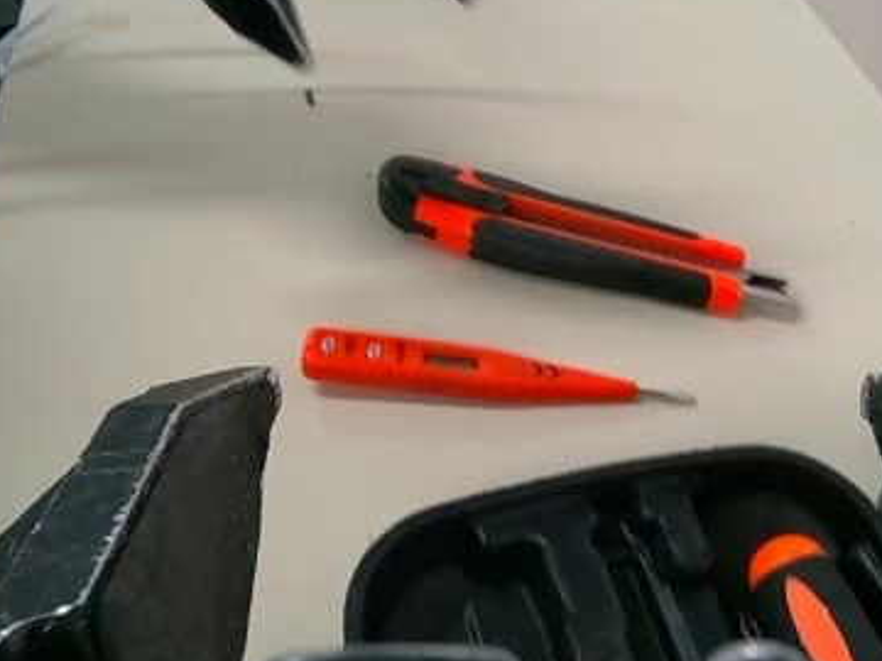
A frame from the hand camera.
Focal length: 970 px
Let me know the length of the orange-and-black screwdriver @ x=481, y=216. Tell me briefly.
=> Looks like 14.6 centimeters.
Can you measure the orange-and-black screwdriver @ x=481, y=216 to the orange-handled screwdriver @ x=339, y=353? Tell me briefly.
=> Looks like 7.7 centimeters.
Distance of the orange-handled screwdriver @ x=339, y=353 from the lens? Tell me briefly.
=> Around 29.8 centimeters.
